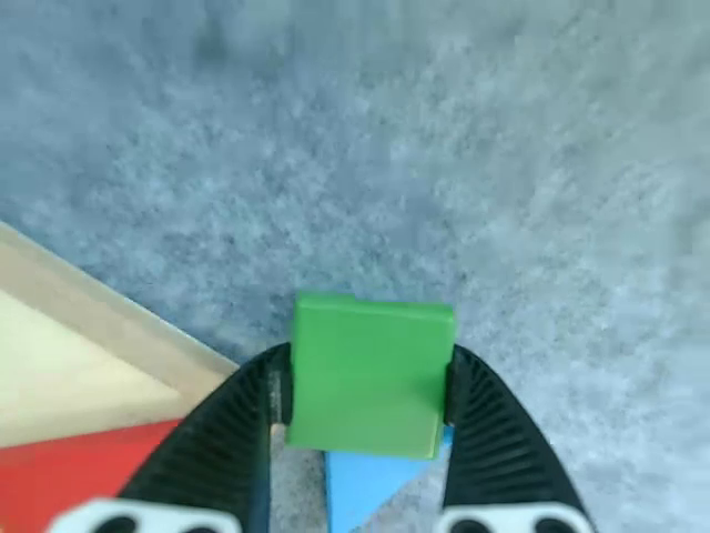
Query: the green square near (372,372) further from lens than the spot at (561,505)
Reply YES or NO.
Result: YES
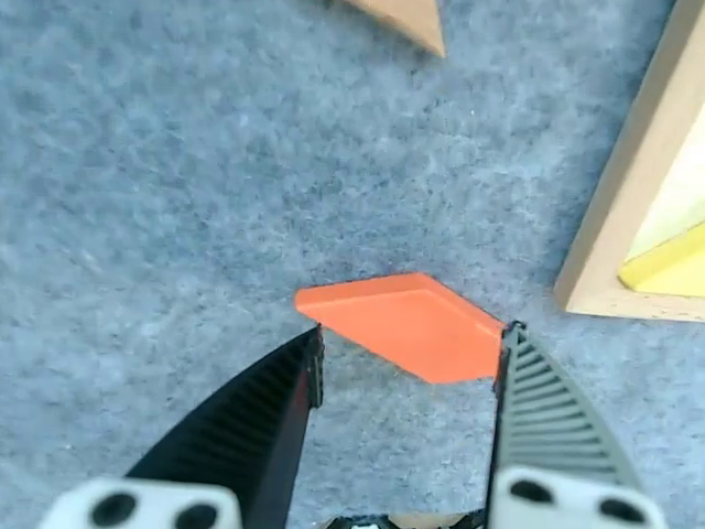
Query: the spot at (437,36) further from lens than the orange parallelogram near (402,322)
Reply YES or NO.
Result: NO
